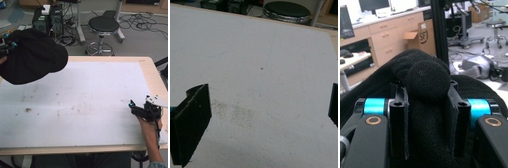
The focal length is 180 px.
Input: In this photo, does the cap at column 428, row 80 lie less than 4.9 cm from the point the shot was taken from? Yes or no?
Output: No
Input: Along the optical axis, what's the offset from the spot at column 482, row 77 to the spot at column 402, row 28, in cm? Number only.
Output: 111.4
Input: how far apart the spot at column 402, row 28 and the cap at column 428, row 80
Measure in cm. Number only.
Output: 329.8
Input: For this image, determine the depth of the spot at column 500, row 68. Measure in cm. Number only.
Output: 209.7
